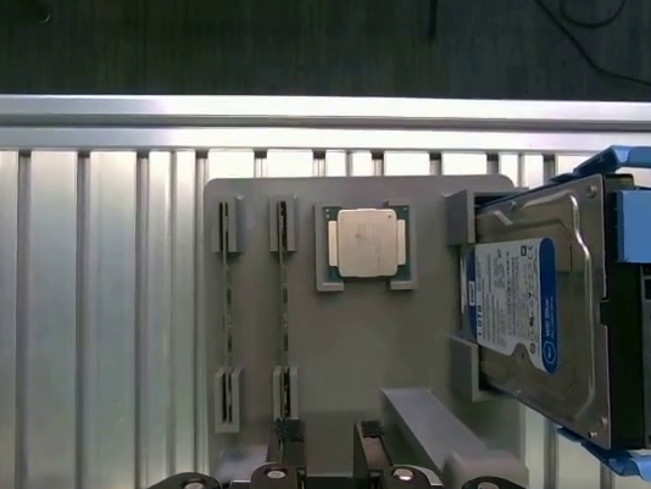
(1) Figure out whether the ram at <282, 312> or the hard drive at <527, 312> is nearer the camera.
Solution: The hard drive
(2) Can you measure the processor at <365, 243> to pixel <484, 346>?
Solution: 94 mm
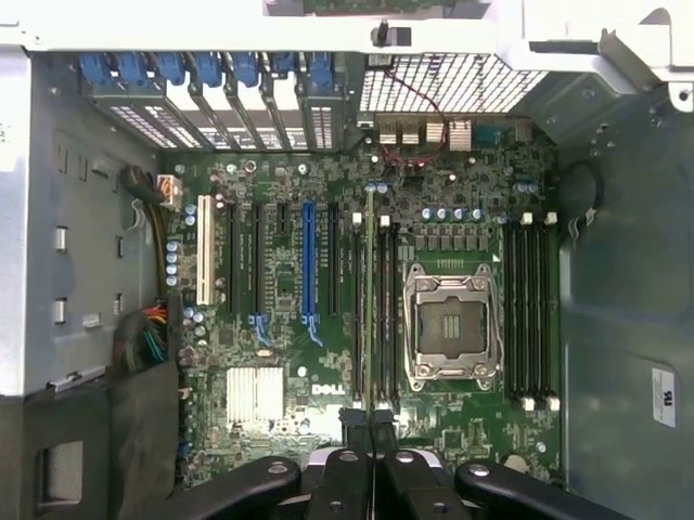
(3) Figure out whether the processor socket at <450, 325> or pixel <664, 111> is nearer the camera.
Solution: Pixel <664, 111>
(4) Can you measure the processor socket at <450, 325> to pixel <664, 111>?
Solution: 198 mm
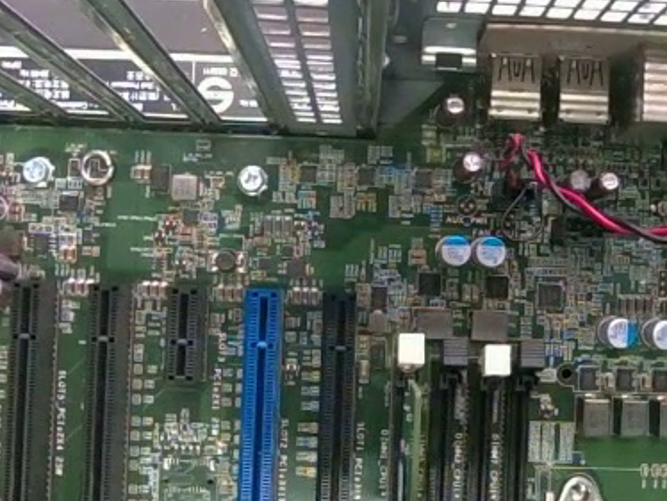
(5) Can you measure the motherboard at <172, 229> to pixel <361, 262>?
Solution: 52 mm
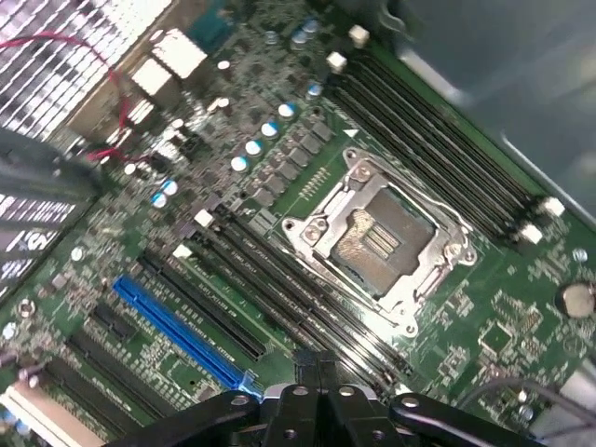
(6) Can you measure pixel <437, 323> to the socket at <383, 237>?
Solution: 62 mm
